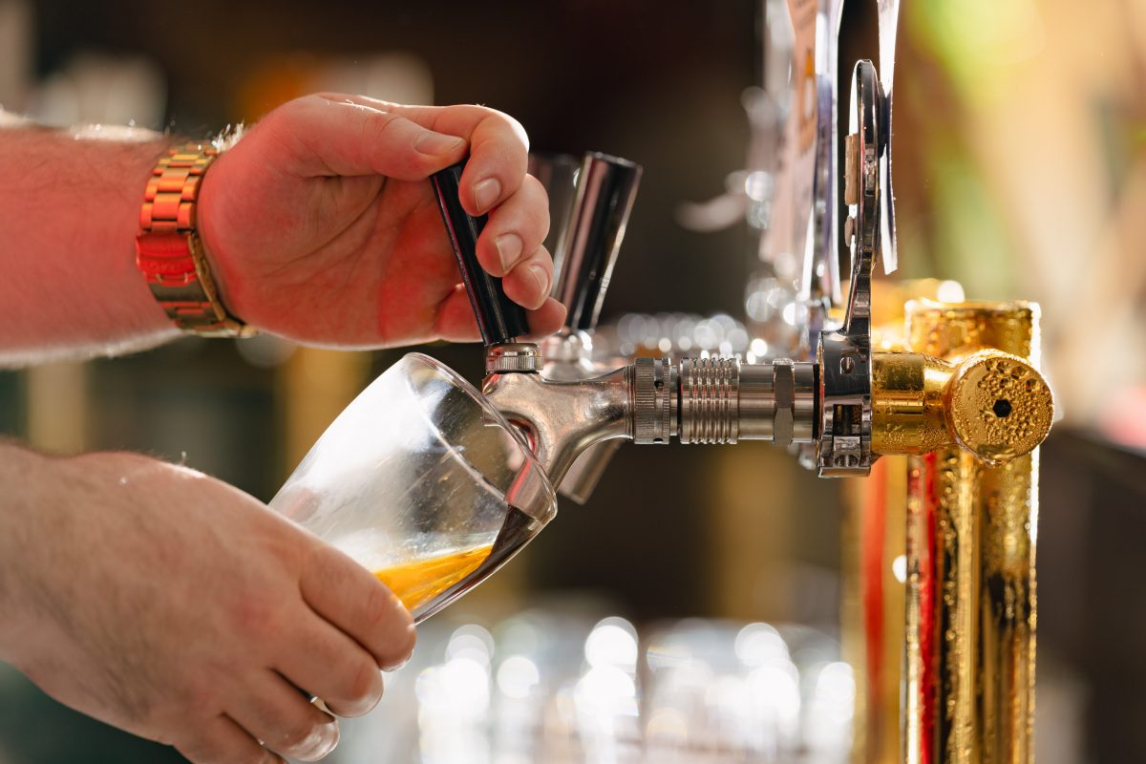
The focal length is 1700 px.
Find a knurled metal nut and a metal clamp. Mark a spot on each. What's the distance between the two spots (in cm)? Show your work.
Knurled metal nut: at (648, 402), depth ≈ 51.9 cm
Metal clamp: at (858, 322), depth ≈ 50.8 cm
Difference across the image ≈ 6.6 cm
Depth difference = 51.9 − 50.8 = 1.1 cm
Straight-line distance = √(difference across the image² + depth difference²) = √(6.6² + 1.1²) = 6.7 cm
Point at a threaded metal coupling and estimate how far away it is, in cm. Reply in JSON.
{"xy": [723, 401], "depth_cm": 51.7}
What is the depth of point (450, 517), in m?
0.489
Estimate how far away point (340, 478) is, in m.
0.502
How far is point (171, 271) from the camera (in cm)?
72.2
